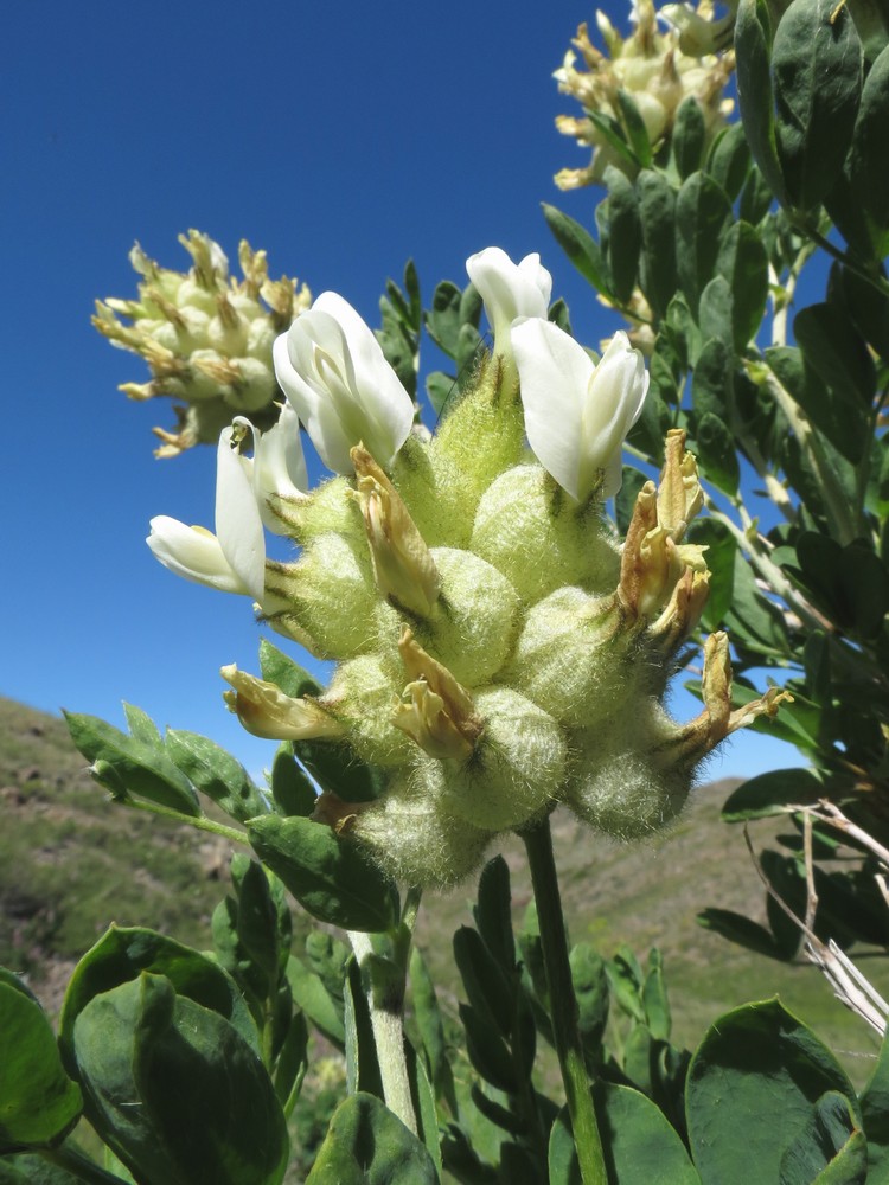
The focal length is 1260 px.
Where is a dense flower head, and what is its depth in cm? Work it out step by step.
Pixel: (475, 594)
Opposite edges: (333, 300), (603, 831)
Size in pixels = √((603 − 333)² + (831 − 300)²) = 596 px
Actual size ≈ 5.6 cm
Depth = focal length × actual size ÷ size in pixels = 1260 × 5.6 ÷ 596 = 11.8 cm
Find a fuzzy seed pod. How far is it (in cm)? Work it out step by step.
Pixel: (543, 536)
Opposite edges: (483, 497), (615, 582)
Size in pixels = √((615 − 483)² + (582 − 497)²) = 157 px
Actual size ≈ 1.5 cm
Depth = focal length × actual size ÷ size in pixels = 1260 × 1.5 ÷ 157 = 12.0 cm
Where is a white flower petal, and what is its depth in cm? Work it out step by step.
Pixel: (552, 396)
Opposite edges: (541, 318), (571, 495)
Size in pixels = √((571 − 541)² + (495 − 318)²) = 180 px
Actual size ≈ 1.7 cm
Depth = focal length × actual size ÷ size in pixels = 1260 × 1.7 ÷ 180 = 11.9 cm
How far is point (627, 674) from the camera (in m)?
0.116
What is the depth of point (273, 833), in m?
0.114
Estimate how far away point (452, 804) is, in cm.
11.4
